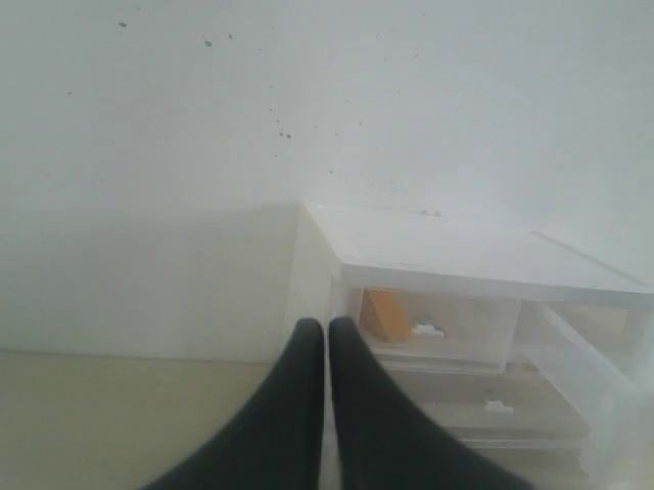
The sponge at <384, 314> lies at roughly 18.8 inches from the camera.
Measured from the camera, the closer of the point at <237, 47> and the point at <560, 392> is the point at <560, 392>.
distance from the point at <560, 392> to the sponge at <384, 314> is roughly 7.9 inches
The point at <626, 216> lies at roughly 29.7 inches from the camera.
The additional distance from the camera to the point at <375, 121>, beyond the point at <477, 379>, is 6.6 inches.
The point at <99, 305> is at a depth of 25.8 inches.
In this image, the depth of the point at <79, 358> is roughly 26.0 inches.
